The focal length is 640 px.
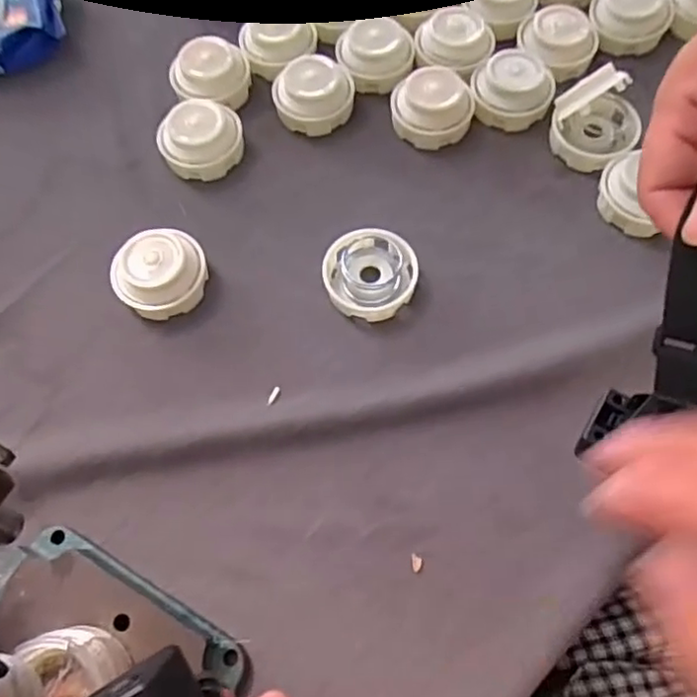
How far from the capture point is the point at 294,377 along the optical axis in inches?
16.76

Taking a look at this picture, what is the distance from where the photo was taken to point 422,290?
44.9 centimetres

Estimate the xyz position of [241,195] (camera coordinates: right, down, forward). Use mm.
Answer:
(-82, -117, 496)

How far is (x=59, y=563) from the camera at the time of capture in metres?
0.354

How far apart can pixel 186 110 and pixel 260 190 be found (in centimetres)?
7.8

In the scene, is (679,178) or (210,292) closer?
(679,178)

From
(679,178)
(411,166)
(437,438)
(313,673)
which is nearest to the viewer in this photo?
(679,178)

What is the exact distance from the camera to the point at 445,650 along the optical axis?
360 mm

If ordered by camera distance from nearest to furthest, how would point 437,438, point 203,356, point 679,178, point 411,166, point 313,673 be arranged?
point 679,178, point 313,673, point 437,438, point 203,356, point 411,166

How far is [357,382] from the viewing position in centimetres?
41.7

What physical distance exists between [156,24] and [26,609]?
0.471 m

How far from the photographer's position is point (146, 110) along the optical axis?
51.9cm

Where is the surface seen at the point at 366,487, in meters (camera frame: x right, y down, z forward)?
(0.011, 0.084, 0.391)

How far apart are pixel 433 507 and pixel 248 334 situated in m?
0.170

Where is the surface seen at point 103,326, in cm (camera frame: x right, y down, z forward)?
(-17.1, -1.5, 44.9)

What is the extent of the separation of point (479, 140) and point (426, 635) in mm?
358

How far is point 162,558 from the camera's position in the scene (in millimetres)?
387

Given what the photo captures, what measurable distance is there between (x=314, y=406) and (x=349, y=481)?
2.09 inches

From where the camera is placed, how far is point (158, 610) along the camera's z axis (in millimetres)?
348

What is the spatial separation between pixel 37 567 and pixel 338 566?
0.168 meters

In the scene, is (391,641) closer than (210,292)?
Yes

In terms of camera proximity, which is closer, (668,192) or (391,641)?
(668,192)

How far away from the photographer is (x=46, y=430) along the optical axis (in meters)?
0.416
